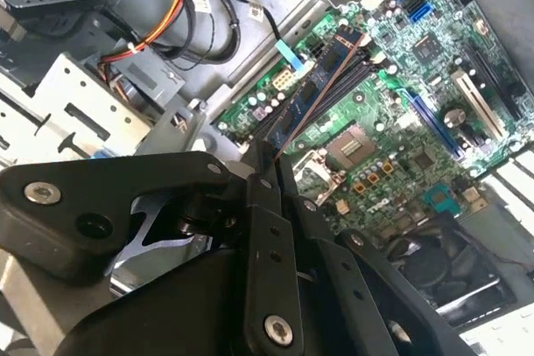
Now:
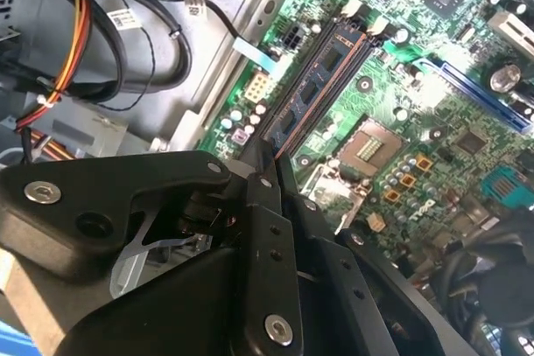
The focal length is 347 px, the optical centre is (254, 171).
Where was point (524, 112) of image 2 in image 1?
[462, 146]
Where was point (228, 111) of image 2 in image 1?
[255, 92]
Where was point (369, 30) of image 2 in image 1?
[372, 59]
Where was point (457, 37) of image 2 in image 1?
[429, 80]
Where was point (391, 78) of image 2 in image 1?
[378, 98]
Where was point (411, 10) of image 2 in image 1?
[403, 53]
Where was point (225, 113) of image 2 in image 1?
[252, 93]
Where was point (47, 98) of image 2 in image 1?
[135, 46]
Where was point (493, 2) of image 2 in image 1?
[456, 62]
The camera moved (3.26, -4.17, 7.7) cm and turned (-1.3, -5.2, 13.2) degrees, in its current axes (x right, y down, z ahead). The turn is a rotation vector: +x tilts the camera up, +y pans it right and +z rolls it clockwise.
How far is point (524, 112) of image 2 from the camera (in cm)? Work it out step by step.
Match in image 1: (462, 146)
Lens distortion: small
Without the rotation = (462, 146) rotated by (1.3, 5.2, -13.2) degrees = (495, 83)
Shift in x = 495 − 524 = -29 px
Pixels from centre = 495 − 254 = 241 px
Depth = (focal length × move right − pixels from centre × move ahead) / shift = (347 × 3.26 − 241 × 7.7) / (-29) = (1131.22 − 1855.7) / (-29) = -724.48 / (-29) = 25.0 cm
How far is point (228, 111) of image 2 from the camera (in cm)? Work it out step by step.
Match in image 1: (255, 92)
Lens distortion: small
Without the rotation = (255, 92) rotated by (1.3, 5.2, -13.2) degrees = (267, 82)
Shift in x = 267 − 228 = 39 px
Pixels from centre = 267 − 254 = 13 px
Depth = (focal length × move right − pixels from centre × move ahead) / shift = (347 × 3.26 − 13 × 7.7) / 39 = (1131.22 − 100.1) / 39 = 1031.12 / 39 = 26.4 cm
